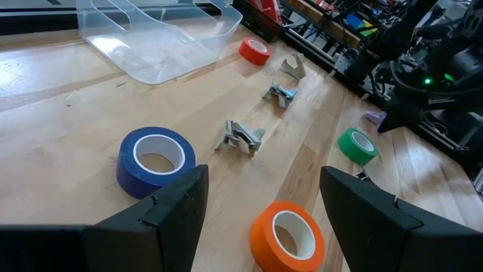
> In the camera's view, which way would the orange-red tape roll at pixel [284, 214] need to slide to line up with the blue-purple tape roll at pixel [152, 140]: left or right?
left
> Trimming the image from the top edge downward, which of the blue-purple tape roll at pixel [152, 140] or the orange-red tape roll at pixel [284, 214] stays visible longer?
the orange-red tape roll
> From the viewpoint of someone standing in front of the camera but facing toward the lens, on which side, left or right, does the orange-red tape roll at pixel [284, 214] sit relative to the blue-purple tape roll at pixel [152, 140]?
left
